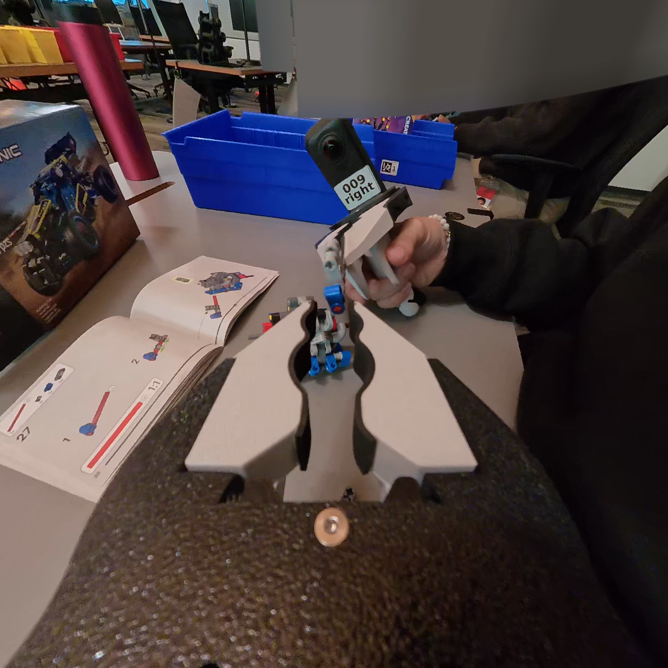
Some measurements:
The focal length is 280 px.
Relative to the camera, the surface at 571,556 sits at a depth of 5.0cm.
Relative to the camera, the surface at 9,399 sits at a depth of 21.4cm.
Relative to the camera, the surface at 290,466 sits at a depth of 7.2cm.
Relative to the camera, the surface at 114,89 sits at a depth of 44.1cm.
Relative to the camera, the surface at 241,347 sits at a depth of 26.5cm.
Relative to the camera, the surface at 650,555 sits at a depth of 12.6cm.
